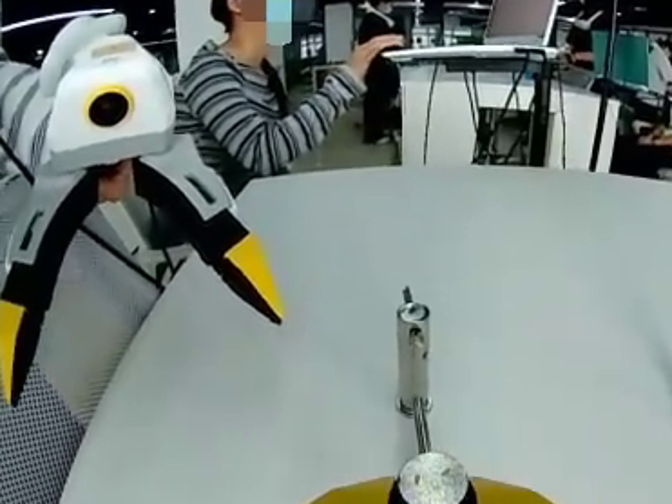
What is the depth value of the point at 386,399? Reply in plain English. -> From the lens, the point at 386,399 is about 193 mm away.
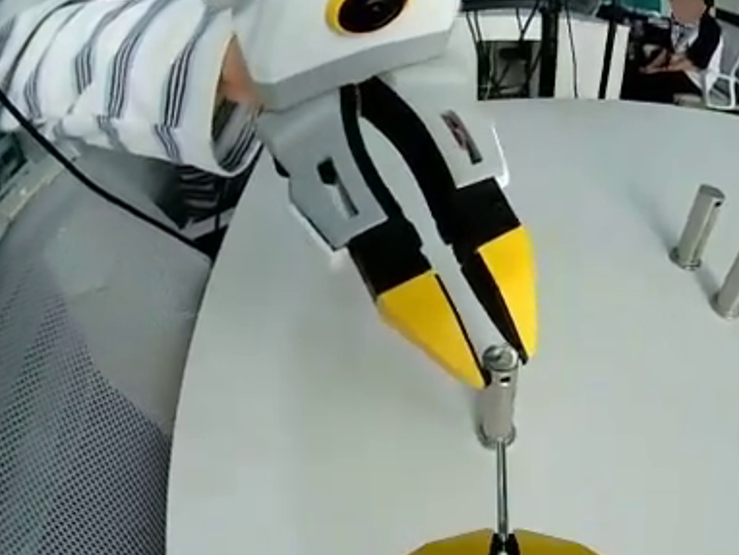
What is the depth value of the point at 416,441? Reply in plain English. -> From the lens, the point at 416,441 is about 188 mm away.
